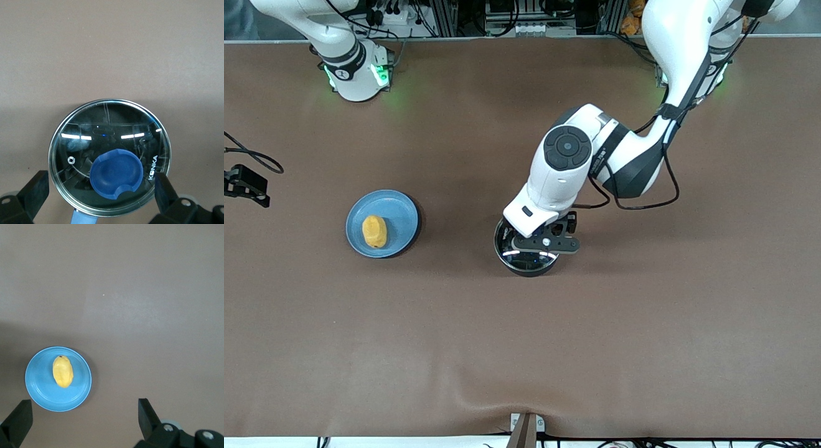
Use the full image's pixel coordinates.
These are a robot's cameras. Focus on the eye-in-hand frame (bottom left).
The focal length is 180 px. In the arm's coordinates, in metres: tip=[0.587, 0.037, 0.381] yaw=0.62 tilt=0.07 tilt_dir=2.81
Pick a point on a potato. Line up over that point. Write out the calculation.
Potato: pixel (62, 371)
Going straight down, the gripper lands at: (97, 348)
Offset right in the image: about -0.091 m
Offset up in the image: about -0.054 m
Image right, in the arm's axes = (cos(yaw), sin(yaw)) = (cos(0.62), sin(0.62)) = (0.814, 0.581)
Image up, in the arm's axes = (-sin(yaw), cos(yaw)) = (-0.581, 0.814)
Move = offset right * image right + offset up * image up = -0.091 * (0.814, 0.581) + (-0.054) * (-0.581, 0.814) = (-0.043, -0.097) m
Goal = tip + move = (0.587, 0.037) + (-0.043, -0.097) = (0.544, -0.060) m
Length of the move = sqrt((-0.043)^2 + (-0.097)^2) = 0.106 m
Lined up already (within 0.02 m)? 0.106 >= 0.02, so no
